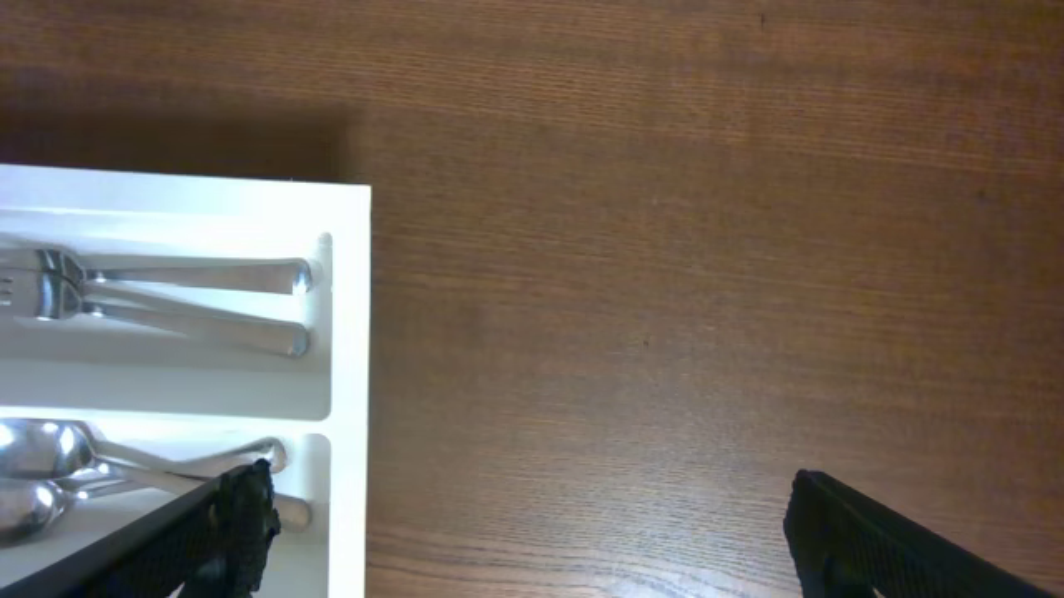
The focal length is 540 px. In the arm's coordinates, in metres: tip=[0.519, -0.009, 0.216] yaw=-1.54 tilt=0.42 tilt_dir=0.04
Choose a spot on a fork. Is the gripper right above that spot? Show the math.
Fork: at (39, 293)
Spot straight below the gripper: (529, 356)
Error right in the image ≈ -0.272 m
Error up in the image ≈ 0.033 m
Image right, in the arm's axes = (cos(yaw), sin(yaw)) = (cos(-1.54), sin(-1.54)) = (0.031, -1.000)
Image up, in the arm's axes = (-sin(yaw), cos(yaw)) = (1.000, 0.031)
Move = error right × image right + error up × image up = -0.272 × (0.031, -1.000) + 0.033 × (1.000, 0.031) = (0.025, 0.273) m
New position = tip + move = (0.519, -0.009) + (0.025, 0.273) = (0.544, 0.264) m
Distance to move = √(0.025² + 0.273²) = 0.274 m
Lined up (within 0.02 m)? 0.274 ≥ 0.02, so no
